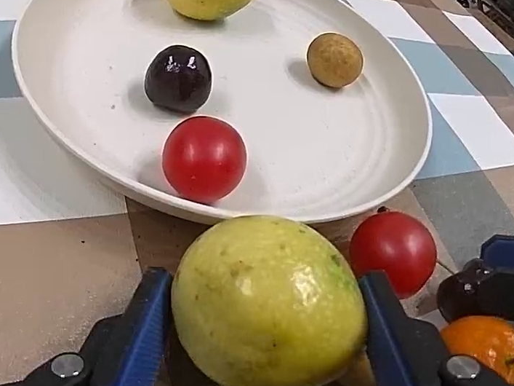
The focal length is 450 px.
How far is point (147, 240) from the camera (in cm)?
14.7
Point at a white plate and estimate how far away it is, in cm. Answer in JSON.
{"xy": [327, 155], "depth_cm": 19.9}
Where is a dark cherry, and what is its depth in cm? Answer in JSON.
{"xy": [177, 79], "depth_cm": 17.2}
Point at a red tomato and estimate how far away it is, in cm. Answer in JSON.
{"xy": [202, 148], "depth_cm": 14.2}
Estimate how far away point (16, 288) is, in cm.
11.9
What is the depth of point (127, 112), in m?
0.179
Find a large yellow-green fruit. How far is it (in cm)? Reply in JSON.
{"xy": [267, 303], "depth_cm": 9.5}
